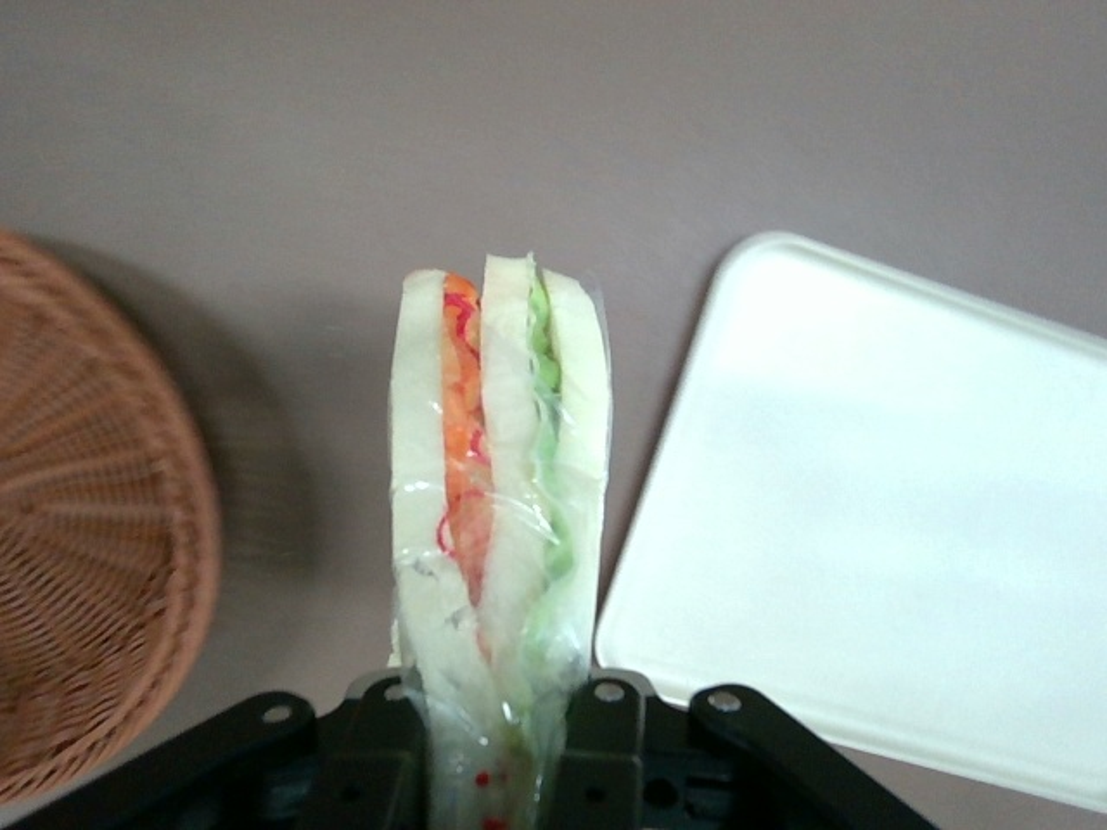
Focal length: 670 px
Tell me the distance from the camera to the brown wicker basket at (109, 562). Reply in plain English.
Looks like 0.349 metres.
